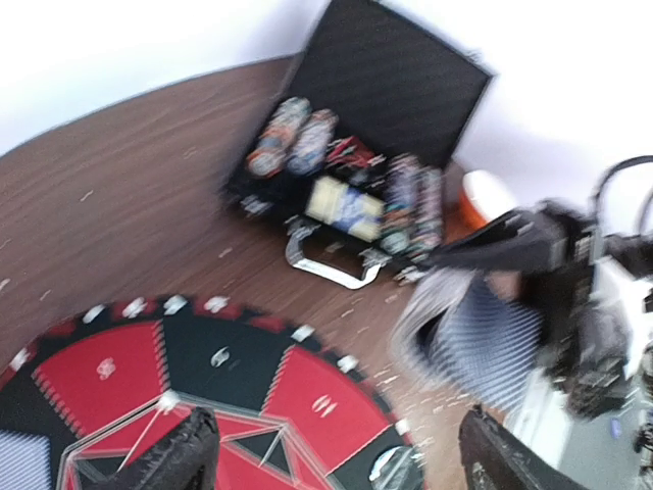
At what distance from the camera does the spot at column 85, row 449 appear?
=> The camera is 20.7 centimeters from the spot at column 85, row 449.
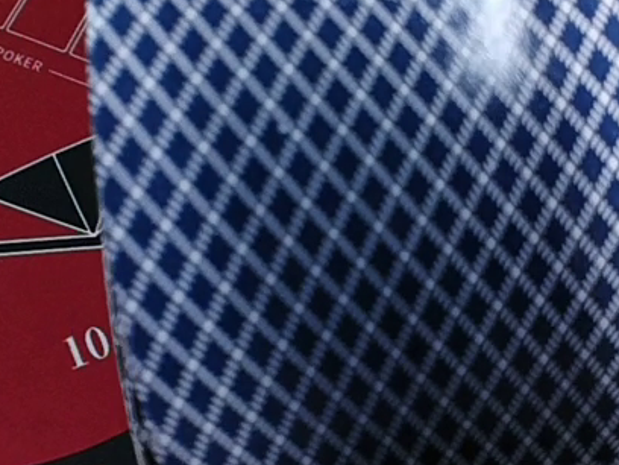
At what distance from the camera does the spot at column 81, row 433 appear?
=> The camera is 19.2 centimeters from the spot at column 81, row 433.
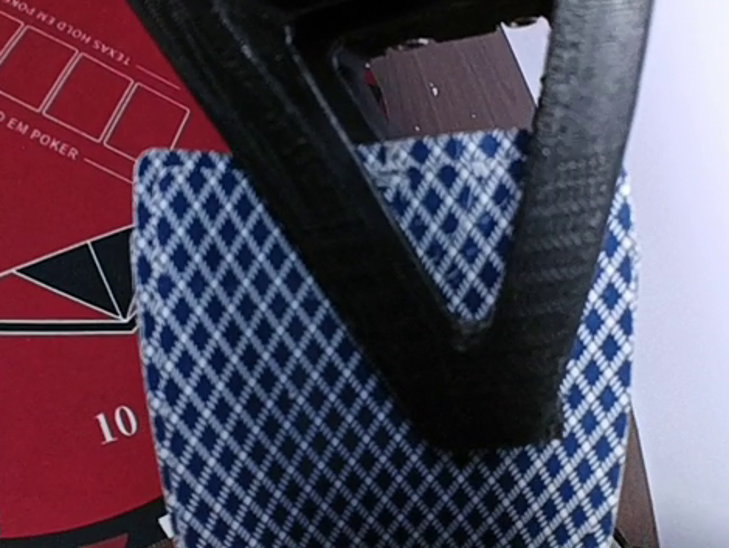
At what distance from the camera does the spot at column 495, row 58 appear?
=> The camera is 51.8 centimeters from the spot at column 495, row 58.
